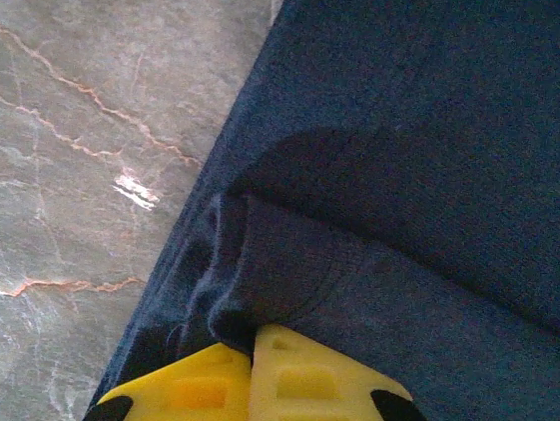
how far is the navy garment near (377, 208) off the gripper centerline, left or right?
Answer: right by 2.6cm
Give the vertical distance between the gripper's pointing direction and the navy garment in the hand-mounted camera view.
Answer: up by 3.4cm
Tell me how far into the scene the navy garment sits, measured from the camera.
Answer: ~8.4cm
